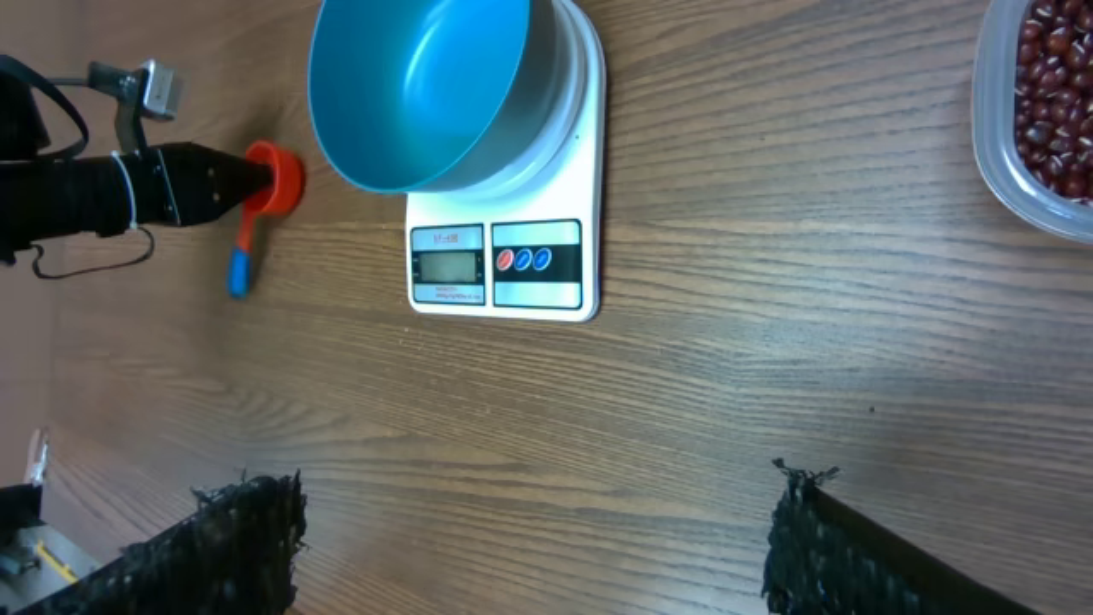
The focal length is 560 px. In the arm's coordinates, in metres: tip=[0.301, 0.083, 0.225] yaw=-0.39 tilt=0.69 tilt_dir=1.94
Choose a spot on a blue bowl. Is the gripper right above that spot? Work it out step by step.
Blue bowl: pixel (431, 67)
Spot straight below the gripper: (761, 391)
Gap right in the image ~ -0.201 m
Gap up in the image ~ 0.210 m
Image right, in the arm's axes = (cos(yaw), sin(yaw)) = (cos(-0.39), sin(-0.39)) = (0.925, -0.380)
Image up, in the arm's axes = (-sin(yaw), cos(yaw)) = (0.380, 0.925)
Move = gap right * image right + gap up * image up = -0.201 * (0.925, -0.380) + 0.210 * (0.380, 0.925) = (-0.106, 0.271) m
New position = tip + move = (0.301, 0.083) + (-0.106, 0.271) = (0.195, 0.354) m
Length of the move = sqrt((-0.106)**2 + 0.271**2) = 0.291 m
Lined up (within 0.02 m)? 0.291 >= 0.02, so no
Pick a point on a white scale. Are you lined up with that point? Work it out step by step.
White scale: pixel (502, 236)
Spot straight below the gripper: (761, 391)
Gap right in the image ~ -0.155 m
Gap up in the image ~ 0.094 m
Image right, in the arm's axes = (cos(yaw), sin(yaw)) = (cos(-0.39), sin(-0.39)) = (0.925, -0.380)
Image up, in the arm's axes = (-sin(yaw), cos(yaw)) = (0.380, 0.925)
Move = gap right * image right + gap up * image up = -0.155 * (0.925, -0.380) + 0.094 * (0.380, 0.925) = (-0.108, 0.146) m
New position = tip + move = (0.301, 0.083) + (-0.108, 0.146) = (0.193, 0.229) m
Length of the move = sqrt((-0.108)**2 + 0.146**2) = 0.182 m
Lined up (within 0.02 m)? 0.182 >= 0.02, so no
